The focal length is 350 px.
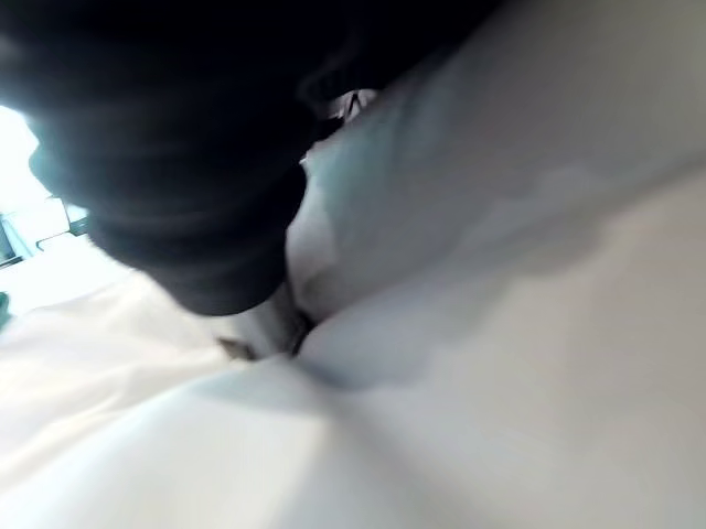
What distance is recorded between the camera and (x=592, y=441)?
0.327ft

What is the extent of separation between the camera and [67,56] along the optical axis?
3.33 inches

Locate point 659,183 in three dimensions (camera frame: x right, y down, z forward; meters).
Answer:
(0.100, -0.030, 0.108)

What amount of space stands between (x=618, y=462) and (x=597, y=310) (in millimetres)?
43

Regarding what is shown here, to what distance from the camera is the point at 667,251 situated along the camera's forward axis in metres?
0.102

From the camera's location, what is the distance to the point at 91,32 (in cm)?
8.2

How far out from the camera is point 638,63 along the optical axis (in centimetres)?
11.1

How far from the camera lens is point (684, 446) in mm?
85

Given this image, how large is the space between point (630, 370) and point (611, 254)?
0.035m

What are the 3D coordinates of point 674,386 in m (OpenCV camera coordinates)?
(0.090, 0.028, 0.092)

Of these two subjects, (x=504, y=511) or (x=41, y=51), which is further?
(x=504, y=511)

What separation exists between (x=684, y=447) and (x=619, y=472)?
1.6cm

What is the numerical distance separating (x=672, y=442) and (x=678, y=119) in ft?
0.310

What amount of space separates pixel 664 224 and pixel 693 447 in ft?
0.206

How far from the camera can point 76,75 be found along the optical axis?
0.286 ft

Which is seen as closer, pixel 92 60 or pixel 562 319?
pixel 92 60

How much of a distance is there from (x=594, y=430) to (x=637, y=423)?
0.011m

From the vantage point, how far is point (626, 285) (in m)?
0.106

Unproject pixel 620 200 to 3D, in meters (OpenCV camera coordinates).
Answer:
(0.093, -0.027, 0.114)

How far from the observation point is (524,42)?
0.131 m

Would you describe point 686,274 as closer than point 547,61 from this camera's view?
Yes
